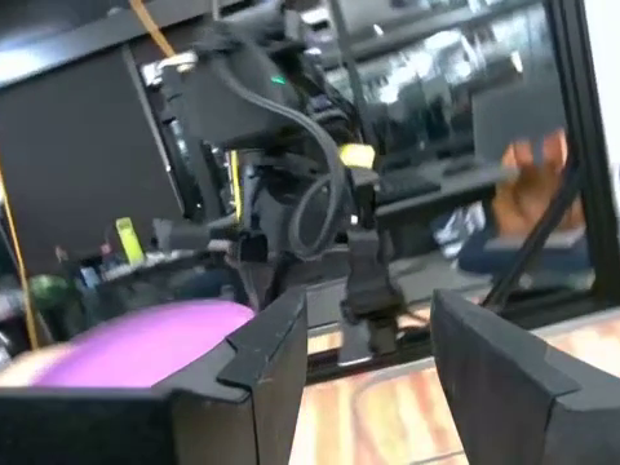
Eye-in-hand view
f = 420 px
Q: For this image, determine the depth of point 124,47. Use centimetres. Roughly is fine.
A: 291
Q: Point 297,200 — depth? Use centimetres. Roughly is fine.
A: 33
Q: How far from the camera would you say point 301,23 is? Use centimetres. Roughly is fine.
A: 36
